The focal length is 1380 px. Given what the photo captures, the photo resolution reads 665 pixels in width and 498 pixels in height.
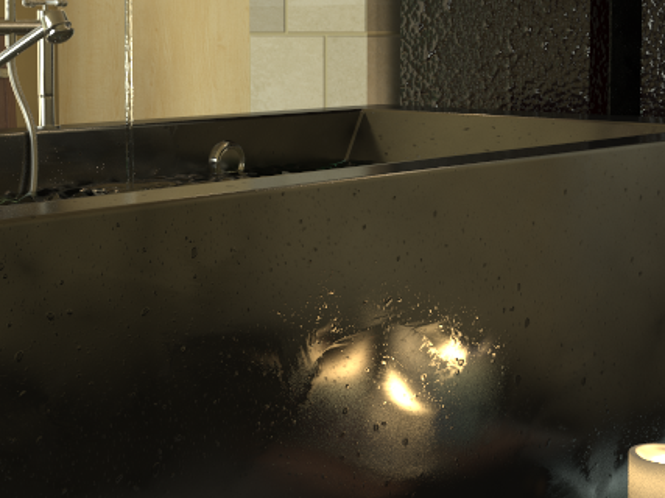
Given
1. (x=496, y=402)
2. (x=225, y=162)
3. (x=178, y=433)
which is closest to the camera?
(x=178, y=433)

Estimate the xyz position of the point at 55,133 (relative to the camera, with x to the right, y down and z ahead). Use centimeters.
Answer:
(-53, -22, 259)

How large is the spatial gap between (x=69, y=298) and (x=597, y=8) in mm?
2185

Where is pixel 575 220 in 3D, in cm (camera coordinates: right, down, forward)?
(37, -5, 215)

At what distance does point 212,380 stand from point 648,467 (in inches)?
25.6

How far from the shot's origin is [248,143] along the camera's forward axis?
2.97 m

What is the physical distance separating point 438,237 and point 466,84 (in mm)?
1744

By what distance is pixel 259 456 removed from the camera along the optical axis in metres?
1.68

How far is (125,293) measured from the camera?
150 centimetres

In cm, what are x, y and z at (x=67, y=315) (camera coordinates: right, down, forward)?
(-28, 7, 144)

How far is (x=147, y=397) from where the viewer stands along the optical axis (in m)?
1.54

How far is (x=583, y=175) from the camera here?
2.15 meters

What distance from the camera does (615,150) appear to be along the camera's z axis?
222 cm

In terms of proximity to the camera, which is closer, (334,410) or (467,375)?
(334,410)

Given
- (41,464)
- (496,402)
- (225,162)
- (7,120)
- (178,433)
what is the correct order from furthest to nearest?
(7,120), (225,162), (496,402), (178,433), (41,464)

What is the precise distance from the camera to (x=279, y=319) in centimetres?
168

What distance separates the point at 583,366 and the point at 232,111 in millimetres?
2605

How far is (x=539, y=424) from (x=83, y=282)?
917 millimetres

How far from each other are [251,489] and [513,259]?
58 centimetres

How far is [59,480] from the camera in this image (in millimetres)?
1461

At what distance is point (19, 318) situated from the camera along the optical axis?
140 centimetres

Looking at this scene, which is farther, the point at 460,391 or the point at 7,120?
the point at 7,120

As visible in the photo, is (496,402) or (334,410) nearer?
(334,410)
